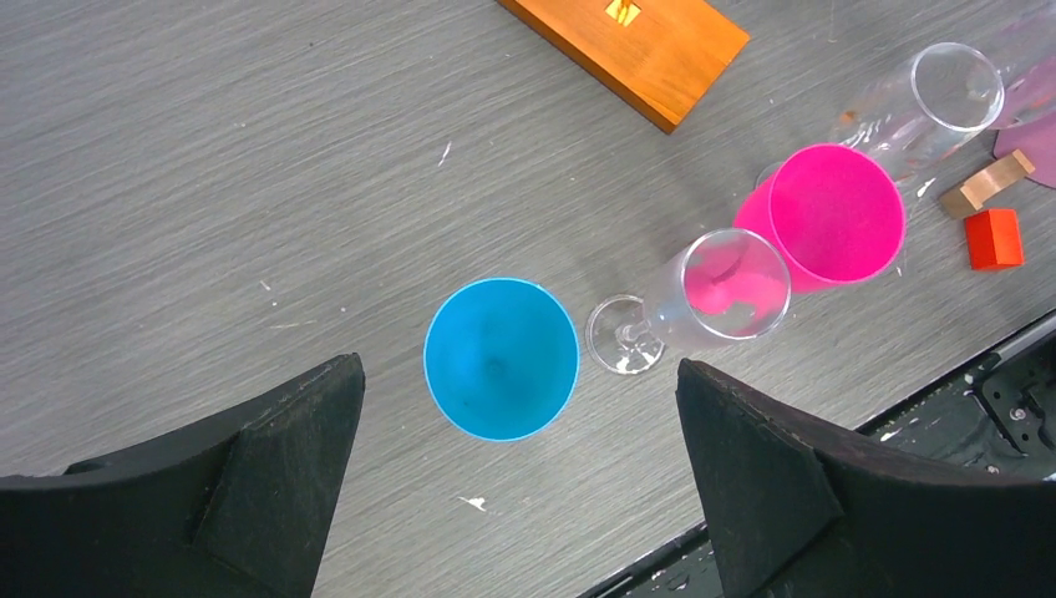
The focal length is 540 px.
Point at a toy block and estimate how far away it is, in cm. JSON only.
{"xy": [991, 227], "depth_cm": 47.2}
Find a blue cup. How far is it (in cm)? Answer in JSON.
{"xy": [493, 310], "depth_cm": 33.4}
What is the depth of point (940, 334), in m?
0.477
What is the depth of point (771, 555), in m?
0.092
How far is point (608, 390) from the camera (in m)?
0.447
